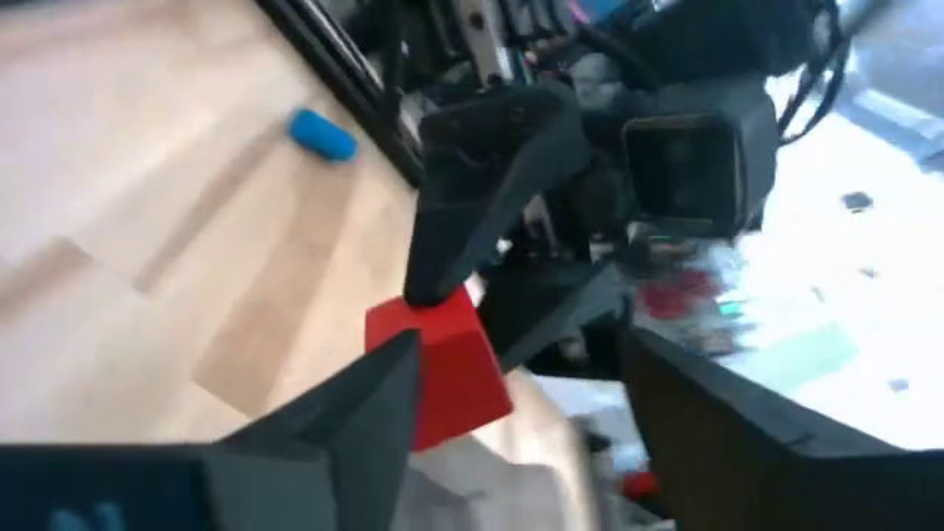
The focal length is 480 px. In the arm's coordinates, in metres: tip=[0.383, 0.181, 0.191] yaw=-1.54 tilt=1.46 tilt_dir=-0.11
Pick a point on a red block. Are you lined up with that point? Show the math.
Red block: at (441, 368)
Spot straight below the gripper: (479, 375)
Error right in the picture ≈ -0.007 m
Error up in the picture ≈ -0.001 m
Picture right, in the arm's axes = (cos(yaw), sin(yaw)) = (cos(-1.54), sin(-1.54)) = (0.031, -1.000)
Picture up, in the arm's axes = (-sin(yaw), cos(yaw)) = (1.000, 0.031)
Move = error right · picture right + error up · picture up = -0.007 · (0.031, -1.000) + (-0.001) · (1.000, 0.031) = (-0.001, 0.007) m
New position = tip + move = (0.383, 0.181) + (-0.001, 0.007) = (0.382, 0.188) m
Distance to move = √((-0.001)² + 0.007²) = 0.007 m
Lined up (within 0.02 m)? 0.007 < 0.02, so yes
